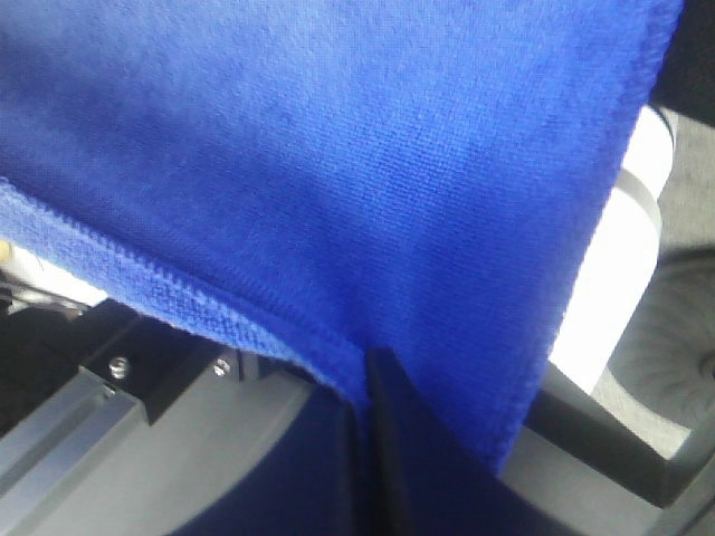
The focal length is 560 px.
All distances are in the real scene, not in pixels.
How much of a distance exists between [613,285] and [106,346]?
1.296 feet

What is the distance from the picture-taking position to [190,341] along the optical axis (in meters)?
0.33

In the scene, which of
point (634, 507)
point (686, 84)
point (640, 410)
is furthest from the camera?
point (640, 410)

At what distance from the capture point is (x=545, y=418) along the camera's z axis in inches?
12.35

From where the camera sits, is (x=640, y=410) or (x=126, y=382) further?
(x=640, y=410)

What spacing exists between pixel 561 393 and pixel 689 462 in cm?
7.2

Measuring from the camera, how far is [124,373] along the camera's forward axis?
0.30 metres

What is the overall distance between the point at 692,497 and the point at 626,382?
1.17 meters

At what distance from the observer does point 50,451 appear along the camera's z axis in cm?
27.6

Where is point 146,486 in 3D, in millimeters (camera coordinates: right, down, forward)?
(-131, 148, 351)

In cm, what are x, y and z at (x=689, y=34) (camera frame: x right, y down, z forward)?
(10.4, -6.7, 17.6)

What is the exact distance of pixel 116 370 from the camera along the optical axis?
0.30 meters

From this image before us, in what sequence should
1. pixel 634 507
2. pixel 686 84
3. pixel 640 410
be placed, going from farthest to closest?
1. pixel 640 410
2. pixel 634 507
3. pixel 686 84

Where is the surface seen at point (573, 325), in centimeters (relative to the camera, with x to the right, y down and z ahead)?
(19.8, 7.1, 51.6)

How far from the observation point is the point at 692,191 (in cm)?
105.2

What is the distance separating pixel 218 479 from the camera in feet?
1.26

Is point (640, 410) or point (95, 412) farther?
point (640, 410)

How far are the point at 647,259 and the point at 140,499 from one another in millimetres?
416

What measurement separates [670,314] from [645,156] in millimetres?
786

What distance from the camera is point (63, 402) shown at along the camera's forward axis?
0.967ft

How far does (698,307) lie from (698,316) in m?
0.02

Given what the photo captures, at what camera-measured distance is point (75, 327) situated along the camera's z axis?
0.42 metres
